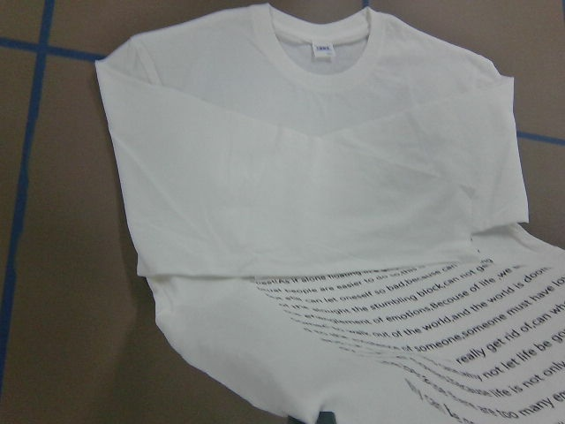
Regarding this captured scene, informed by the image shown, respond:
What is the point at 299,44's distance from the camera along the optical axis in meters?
0.545

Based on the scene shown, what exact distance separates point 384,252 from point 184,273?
25.2cm

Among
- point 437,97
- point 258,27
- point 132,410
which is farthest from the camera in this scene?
point 437,97

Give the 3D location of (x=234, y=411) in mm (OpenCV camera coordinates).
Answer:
(-52, 213, 443)

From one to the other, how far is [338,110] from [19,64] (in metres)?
0.373

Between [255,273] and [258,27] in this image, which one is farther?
[258,27]

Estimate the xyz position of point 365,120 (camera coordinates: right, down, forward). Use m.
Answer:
(0.112, -0.126, 0.553)

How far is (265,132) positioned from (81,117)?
208 millimetres

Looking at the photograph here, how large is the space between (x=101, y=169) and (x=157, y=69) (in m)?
0.135

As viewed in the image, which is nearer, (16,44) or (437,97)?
(16,44)

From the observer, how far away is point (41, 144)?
0.435 metres

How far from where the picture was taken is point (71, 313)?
0.415 meters

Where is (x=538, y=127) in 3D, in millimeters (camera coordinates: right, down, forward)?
(409, -139, 654)

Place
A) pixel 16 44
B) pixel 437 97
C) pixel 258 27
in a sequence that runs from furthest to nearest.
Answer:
pixel 437 97, pixel 258 27, pixel 16 44

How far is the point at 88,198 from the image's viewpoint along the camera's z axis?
43.9cm

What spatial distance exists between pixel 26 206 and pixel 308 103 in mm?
345

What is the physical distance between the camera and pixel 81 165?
0.443 meters

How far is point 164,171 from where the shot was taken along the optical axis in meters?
0.464

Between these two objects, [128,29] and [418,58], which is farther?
[418,58]

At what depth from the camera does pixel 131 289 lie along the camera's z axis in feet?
1.428

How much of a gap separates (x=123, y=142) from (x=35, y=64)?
125 mm

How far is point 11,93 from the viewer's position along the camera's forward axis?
434 mm

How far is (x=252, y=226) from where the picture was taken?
0.481 meters
